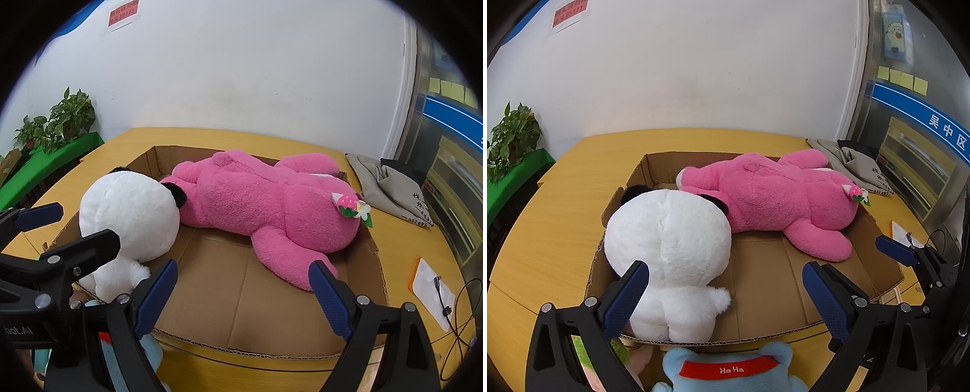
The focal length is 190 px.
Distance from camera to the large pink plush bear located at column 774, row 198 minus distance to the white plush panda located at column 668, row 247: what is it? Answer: 110 mm
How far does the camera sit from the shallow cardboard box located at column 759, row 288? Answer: 254 mm
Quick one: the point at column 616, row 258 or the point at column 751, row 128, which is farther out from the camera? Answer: the point at column 751, row 128
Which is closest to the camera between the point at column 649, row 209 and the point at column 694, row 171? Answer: the point at column 649, row 209
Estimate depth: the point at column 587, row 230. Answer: 296 mm
